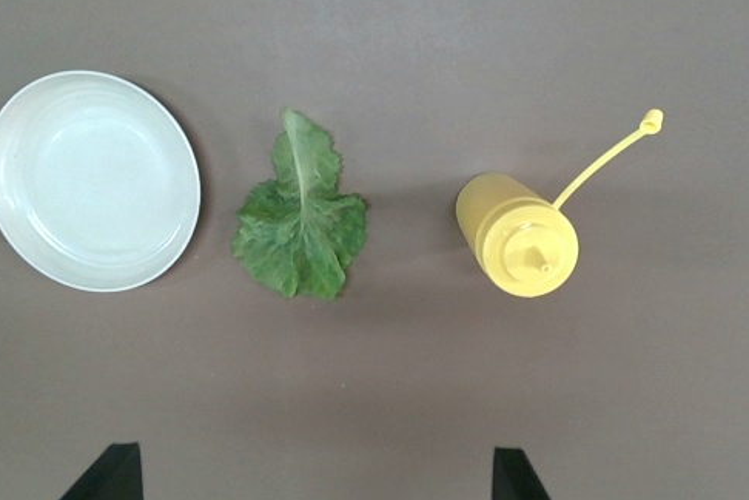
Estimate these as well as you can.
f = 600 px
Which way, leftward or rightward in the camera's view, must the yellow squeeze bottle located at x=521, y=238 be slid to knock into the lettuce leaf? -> Leftward
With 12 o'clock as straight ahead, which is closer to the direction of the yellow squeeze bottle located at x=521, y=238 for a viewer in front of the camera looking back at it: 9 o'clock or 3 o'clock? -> 9 o'clock
